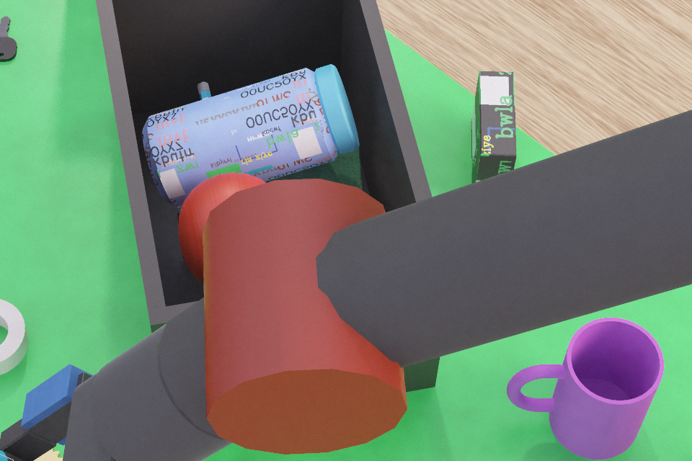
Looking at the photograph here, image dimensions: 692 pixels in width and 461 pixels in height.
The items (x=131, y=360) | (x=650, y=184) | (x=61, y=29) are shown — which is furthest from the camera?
(x=61, y=29)

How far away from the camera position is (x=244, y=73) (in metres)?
1.29

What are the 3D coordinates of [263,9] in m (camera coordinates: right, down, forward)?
(-0.064, -0.171, 1.226)

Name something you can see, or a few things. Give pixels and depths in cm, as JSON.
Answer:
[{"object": "jar", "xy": [251, 132], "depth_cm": 111.0}]

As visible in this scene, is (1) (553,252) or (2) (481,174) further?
(2) (481,174)

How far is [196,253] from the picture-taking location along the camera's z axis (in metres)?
1.08

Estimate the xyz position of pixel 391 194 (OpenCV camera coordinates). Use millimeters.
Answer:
(33, -26, 1162)

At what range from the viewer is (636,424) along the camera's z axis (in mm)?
1123

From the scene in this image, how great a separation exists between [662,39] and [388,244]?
5.867 feet

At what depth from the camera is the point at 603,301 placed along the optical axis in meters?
0.73

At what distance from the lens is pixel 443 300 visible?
742 mm

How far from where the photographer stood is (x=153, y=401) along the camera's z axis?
832mm

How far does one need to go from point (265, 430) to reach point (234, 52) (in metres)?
0.53

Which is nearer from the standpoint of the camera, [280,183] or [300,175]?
[280,183]

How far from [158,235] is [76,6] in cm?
24.6

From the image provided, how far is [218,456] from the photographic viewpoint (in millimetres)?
1151

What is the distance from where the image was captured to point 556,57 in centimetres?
243.3

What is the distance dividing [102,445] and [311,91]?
0.34 metres
